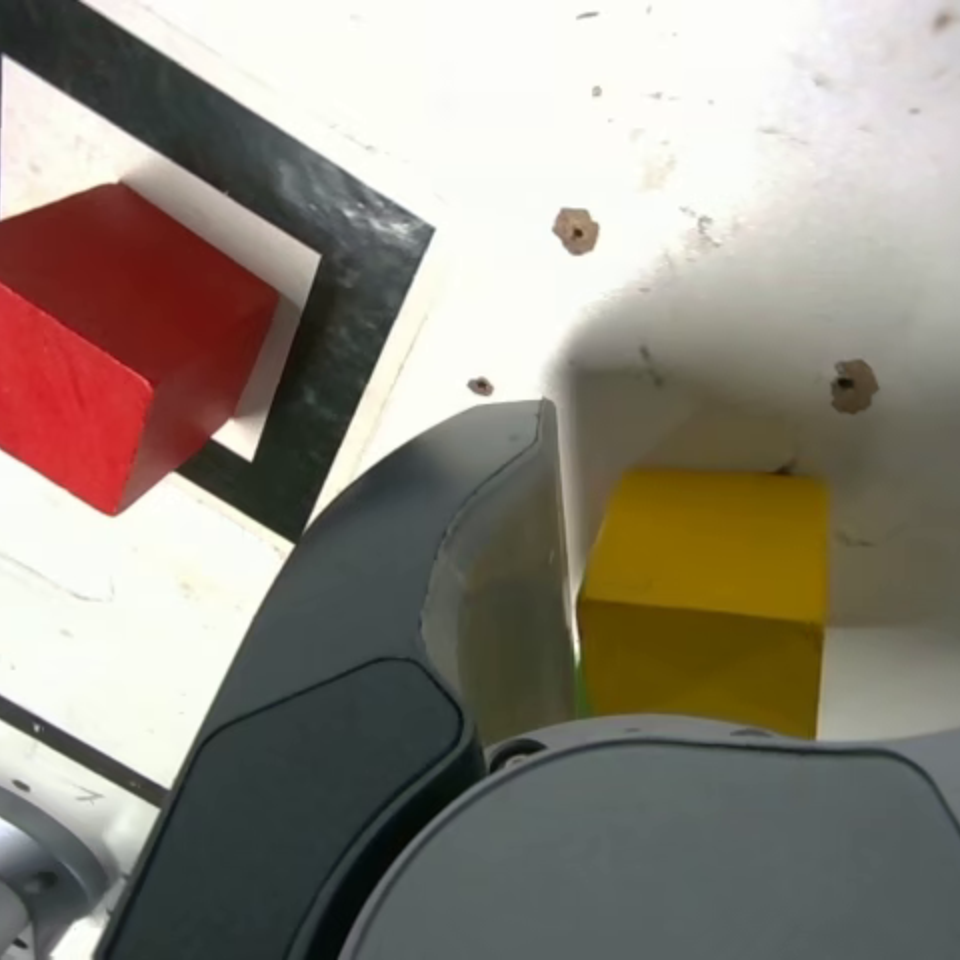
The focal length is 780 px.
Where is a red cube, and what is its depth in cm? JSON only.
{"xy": [93, 341], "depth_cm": 12.8}
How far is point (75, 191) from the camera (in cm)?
16.0
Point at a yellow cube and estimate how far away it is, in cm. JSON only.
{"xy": [703, 599], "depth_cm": 12.0}
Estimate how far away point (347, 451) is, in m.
0.180
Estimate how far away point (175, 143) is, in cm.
14.8
